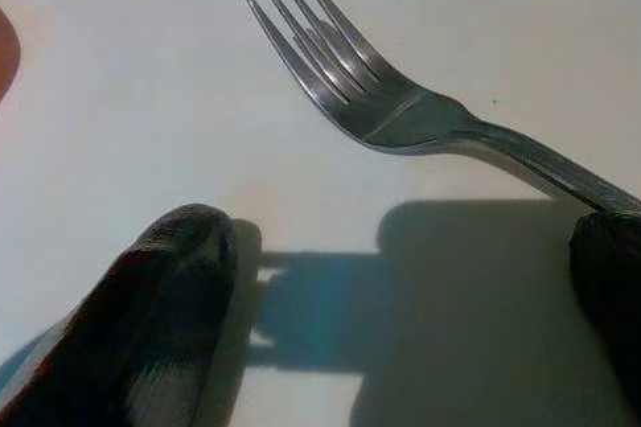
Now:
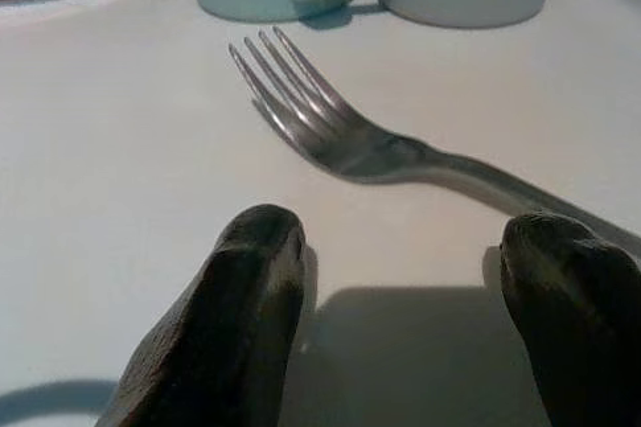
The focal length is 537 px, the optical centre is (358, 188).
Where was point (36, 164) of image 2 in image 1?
[98, 103]
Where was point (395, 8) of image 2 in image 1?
out of view
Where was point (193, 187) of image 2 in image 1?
[248, 135]
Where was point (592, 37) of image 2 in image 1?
out of view
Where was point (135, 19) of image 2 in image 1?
out of view
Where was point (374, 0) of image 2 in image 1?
out of view
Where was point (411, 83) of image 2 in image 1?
[490, 18]
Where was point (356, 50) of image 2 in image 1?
out of view
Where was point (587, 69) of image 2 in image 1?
out of view
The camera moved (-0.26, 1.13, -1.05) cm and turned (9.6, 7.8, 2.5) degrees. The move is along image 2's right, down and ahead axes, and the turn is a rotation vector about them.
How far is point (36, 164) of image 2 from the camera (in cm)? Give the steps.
In image 1: (98, 103)
Lens distortion: small
Corrected for the turn = (98, 103) rotated by (-9.6, -7.8, -2.5) degrees = (3, 204)
Disparity in y = 204 − 164 = 40 px
Pixels from centre = 204 − 188 = 16 px
Depth = (focal length × move down − pixels from centre × move ahead) / disparity = (537 × 1.13 − 16 × (-1.05)) / 40 = (606.81 − (-16.8)) / 40 = 623.61 / 40 = 15.6 cm
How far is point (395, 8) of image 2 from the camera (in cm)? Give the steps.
In image 1: out of view, so can't triangulate
Depth ≈ 23.7 cm
